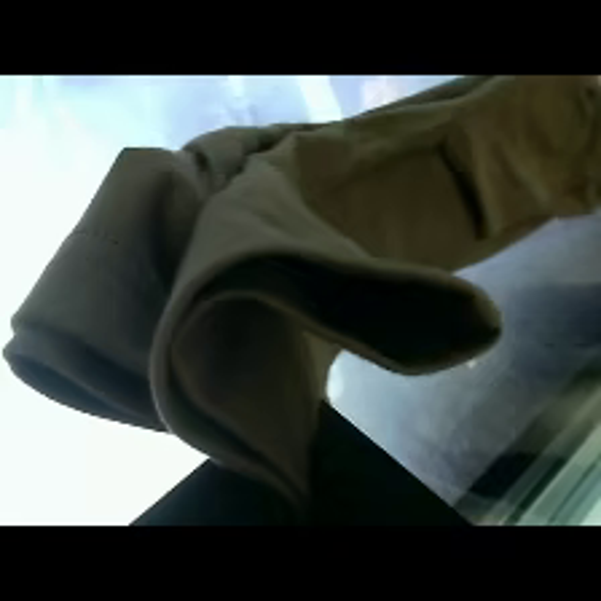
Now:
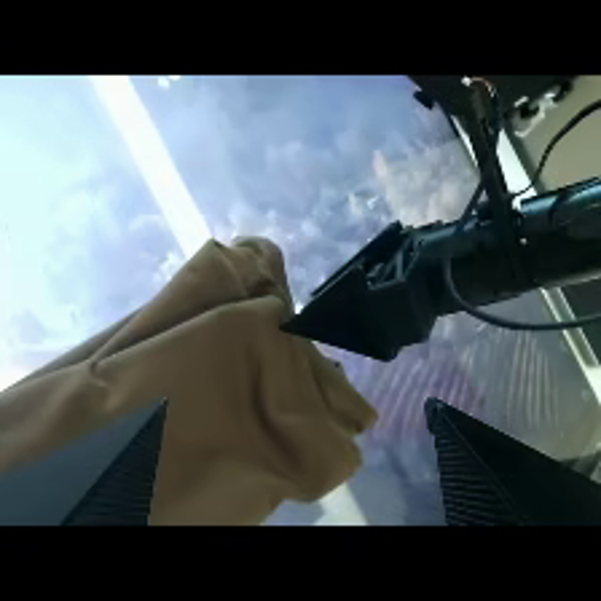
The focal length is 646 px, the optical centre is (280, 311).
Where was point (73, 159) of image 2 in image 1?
out of view
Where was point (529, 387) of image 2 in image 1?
out of view
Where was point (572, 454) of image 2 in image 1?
out of view
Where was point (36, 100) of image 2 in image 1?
out of view
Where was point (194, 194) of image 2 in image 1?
out of view
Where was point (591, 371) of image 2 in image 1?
out of view
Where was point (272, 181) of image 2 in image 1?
out of view
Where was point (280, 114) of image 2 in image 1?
out of view
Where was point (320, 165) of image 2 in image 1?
out of view
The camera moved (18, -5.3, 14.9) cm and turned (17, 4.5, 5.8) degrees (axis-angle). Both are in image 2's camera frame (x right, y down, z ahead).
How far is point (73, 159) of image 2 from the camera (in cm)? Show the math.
Match in image 1: out of view, so can't triangulate
Depth by eye ~ 43.0 cm
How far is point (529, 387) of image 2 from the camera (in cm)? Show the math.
Match in image 1: out of view, so can't triangulate
Depth by eye ~ 67.7 cm
